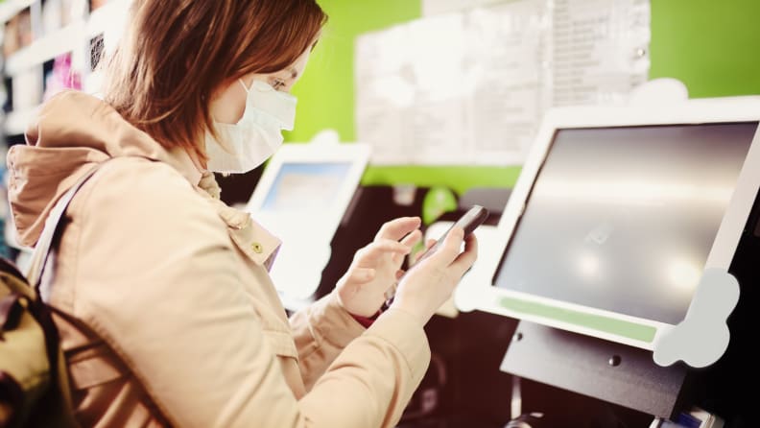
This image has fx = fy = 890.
Range to the self-checkout kiosk at pixel (306, 209)?
It's about 1.71 m away.

I need the actual distance from the self-checkout kiosk at pixel (306, 209) to the white face mask at pixel (251, 130), not the on-screen one.
Best guess: 0.65 m.

